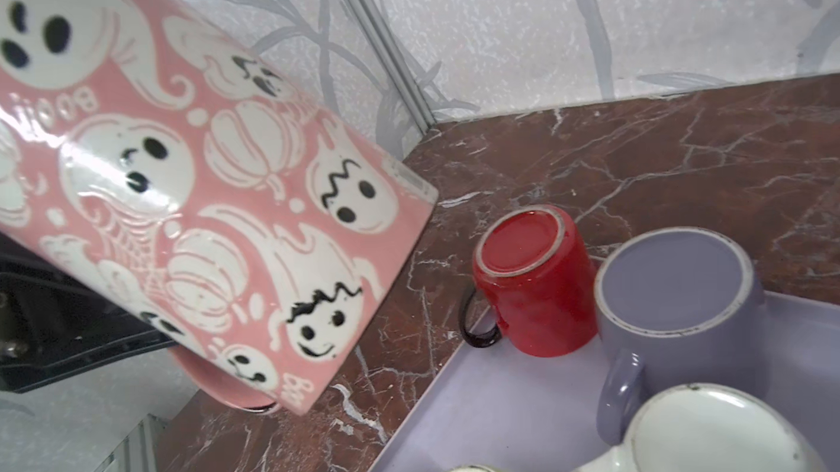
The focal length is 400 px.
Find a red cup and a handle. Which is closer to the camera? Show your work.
Red cup: pixel (533, 272), depth ≈ 28.1 cm
Handle: pixel (624, 388), depth ≈ 21.8 cm
Comparison: 21.8 < 28.1
Closer: handle
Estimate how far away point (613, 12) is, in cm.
47.5
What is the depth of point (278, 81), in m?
0.12
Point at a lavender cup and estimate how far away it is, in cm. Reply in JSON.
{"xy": [679, 294], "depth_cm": 21.1}
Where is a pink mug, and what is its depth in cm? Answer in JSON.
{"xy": [110, 132], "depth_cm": 9.6}
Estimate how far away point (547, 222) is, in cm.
30.2
